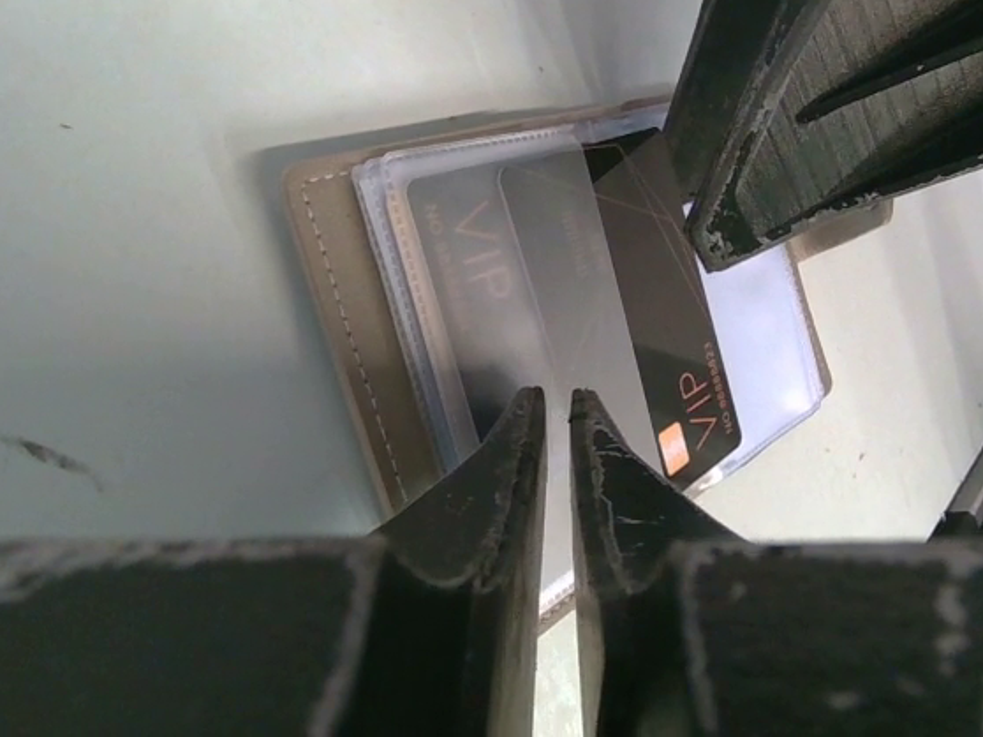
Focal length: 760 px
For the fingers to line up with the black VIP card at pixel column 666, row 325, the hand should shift 2.7 cm to the right.
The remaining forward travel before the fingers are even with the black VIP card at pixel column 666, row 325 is 3.4 cm.
